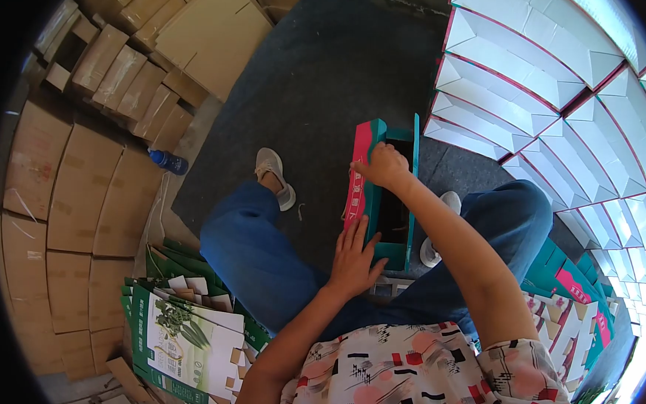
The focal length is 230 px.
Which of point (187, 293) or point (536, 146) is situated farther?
point (187, 293)

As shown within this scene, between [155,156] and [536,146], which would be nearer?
[536,146]

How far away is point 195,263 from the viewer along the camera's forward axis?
74.2cm

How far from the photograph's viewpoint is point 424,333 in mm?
259

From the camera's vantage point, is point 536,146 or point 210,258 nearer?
point 210,258

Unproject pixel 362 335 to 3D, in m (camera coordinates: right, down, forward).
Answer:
(0.055, 0.197, 0.292)

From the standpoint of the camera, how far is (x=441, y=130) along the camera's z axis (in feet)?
2.214

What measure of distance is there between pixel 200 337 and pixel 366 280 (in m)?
0.591

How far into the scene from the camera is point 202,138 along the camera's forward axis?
0.940 metres

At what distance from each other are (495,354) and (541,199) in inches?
9.21

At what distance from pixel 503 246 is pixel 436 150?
21.39 inches

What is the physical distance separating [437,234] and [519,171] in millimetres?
660

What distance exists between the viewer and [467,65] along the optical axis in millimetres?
355

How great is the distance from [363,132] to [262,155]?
16.92 inches

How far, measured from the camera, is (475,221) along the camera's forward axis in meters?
0.338

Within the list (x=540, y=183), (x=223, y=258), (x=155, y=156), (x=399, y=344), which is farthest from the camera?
(x=155, y=156)

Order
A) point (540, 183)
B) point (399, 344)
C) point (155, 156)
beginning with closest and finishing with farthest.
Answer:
point (399, 344) < point (540, 183) < point (155, 156)

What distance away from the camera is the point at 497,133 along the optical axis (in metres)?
0.520

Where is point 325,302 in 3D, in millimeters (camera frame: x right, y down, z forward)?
(3, 177, 377)

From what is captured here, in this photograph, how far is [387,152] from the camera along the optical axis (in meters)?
0.390

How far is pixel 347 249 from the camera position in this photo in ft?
1.394

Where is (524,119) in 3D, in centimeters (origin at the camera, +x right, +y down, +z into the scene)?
(50.8, -22.1, 38.2)

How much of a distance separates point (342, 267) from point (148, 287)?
0.673m
